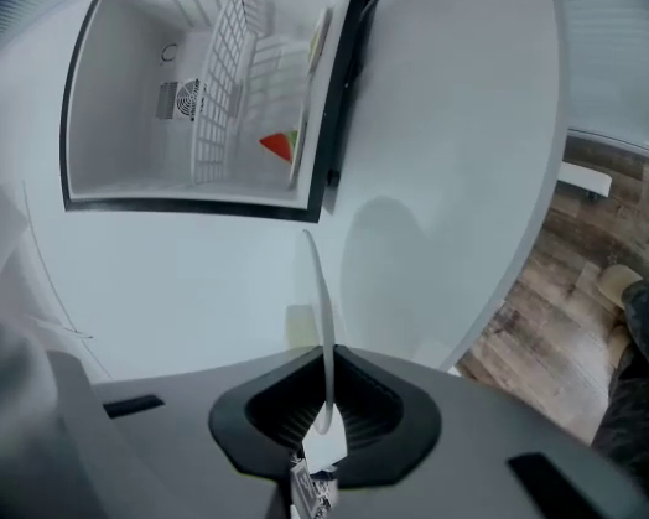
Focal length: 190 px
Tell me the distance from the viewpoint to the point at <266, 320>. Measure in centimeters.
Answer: 82.4 cm.
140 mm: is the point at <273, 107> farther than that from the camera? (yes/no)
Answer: Yes.
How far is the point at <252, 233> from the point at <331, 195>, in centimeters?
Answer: 40.2 cm.
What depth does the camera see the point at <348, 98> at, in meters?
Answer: 0.229 m.
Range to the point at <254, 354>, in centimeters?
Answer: 92.5 cm.
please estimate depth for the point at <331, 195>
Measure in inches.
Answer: 12.4 in.
